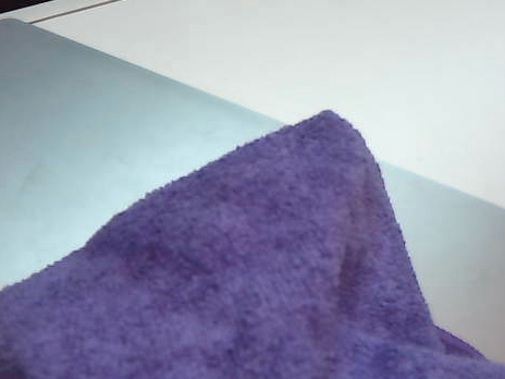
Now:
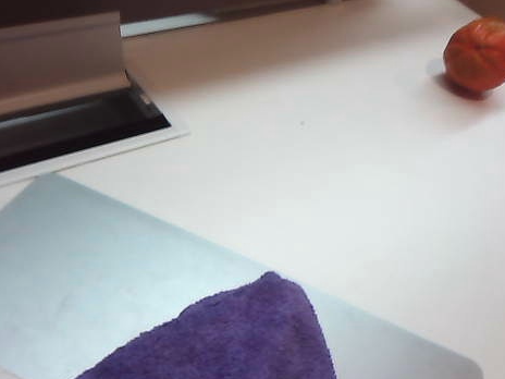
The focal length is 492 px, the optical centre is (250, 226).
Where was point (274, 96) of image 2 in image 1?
out of view
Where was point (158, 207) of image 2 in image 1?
[155, 66]
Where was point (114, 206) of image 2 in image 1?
[95, 57]
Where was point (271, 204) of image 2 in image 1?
[302, 60]
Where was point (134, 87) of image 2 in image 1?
out of view
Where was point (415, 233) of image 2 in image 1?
[490, 92]
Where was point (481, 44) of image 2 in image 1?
out of view
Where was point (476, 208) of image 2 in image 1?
out of view
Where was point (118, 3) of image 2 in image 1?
out of view
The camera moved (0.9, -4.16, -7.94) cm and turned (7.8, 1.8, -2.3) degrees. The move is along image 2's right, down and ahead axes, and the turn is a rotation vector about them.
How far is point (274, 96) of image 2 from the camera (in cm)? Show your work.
In image 1: out of view, so can't triangulate
Estimated depth: about 50.0 cm
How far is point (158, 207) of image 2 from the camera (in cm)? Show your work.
In image 1: (155, 66)
Lens distortion: small
With the camera's turn undone = (155, 66) rotated by (-7.8, -1.8, 2.3) degrees = (147, 133)
Parallax in y = 133 - 207 = -74 px
Pixels from centre = 133 - 226 = -93 px
Depth = (focal length * move down - pixels from centre * move ahead) / parallax = (492 * (-4.16) - (-93) * (-7.94)) / (-74) = (-2046.72 - 738.42) / (-74) = -2785.14 / (-74) = 37.6 cm
